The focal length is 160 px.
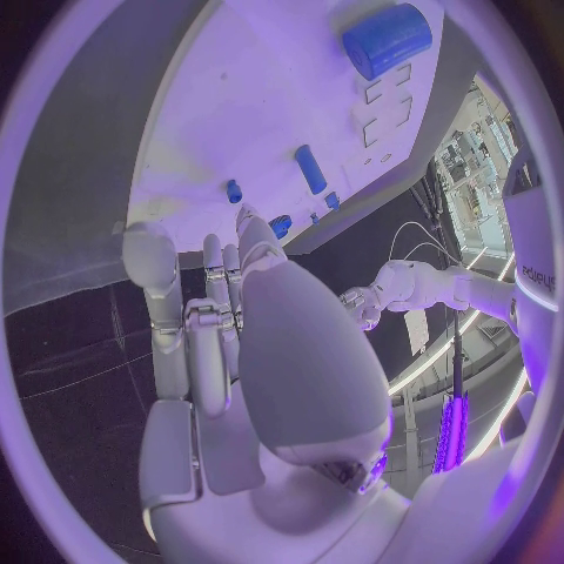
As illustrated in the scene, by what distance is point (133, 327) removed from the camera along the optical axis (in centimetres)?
53.2

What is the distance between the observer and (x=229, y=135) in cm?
10.2

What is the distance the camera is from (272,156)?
0.143m

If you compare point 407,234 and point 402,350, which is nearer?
point 407,234

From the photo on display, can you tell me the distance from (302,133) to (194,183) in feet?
0.358

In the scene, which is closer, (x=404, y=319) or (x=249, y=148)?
(x=249, y=148)

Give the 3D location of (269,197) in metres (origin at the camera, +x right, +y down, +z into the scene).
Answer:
(-0.009, -0.093, 0.210)

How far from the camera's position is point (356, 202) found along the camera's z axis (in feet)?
1.356

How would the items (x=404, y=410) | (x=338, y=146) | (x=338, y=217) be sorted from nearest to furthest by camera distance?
(x=338, y=146)
(x=338, y=217)
(x=404, y=410)

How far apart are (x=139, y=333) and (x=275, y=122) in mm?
796

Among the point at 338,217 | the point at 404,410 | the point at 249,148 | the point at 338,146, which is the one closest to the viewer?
the point at 249,148

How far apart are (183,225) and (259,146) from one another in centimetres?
11.3

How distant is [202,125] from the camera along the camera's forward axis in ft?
0.273

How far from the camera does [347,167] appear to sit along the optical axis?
0.697 feet

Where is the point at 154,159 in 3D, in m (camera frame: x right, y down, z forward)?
(-0.088, -0.071, 0.083)

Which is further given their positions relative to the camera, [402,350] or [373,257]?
[402,350]

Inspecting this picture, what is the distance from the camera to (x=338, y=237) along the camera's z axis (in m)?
0.770

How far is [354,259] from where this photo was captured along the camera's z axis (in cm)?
74.6

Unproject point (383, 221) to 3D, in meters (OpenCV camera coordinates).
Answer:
(0.516, -0.233, 0.645)

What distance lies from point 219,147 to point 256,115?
1.41 inches

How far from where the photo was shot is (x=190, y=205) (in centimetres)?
14.7

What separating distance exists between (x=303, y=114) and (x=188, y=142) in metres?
0.096

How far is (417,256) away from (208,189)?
0.900 m
